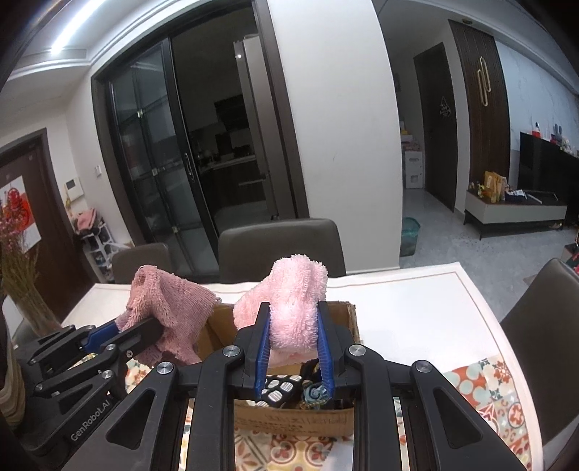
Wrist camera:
**Estimate the distance between the camera and the lighter pink fuzzy sock at (293, 301). Roughly is fine.**
106 mm

**distance from the dusty-pink sock at (167, 308) to the lighter pink fuzzy sock at (293, 301)? Roughly is fine.**
94 mm

**Straight-line distance, the box at (297, 417) to the point at (118, 313)? Roughly is fine.**
692 mm

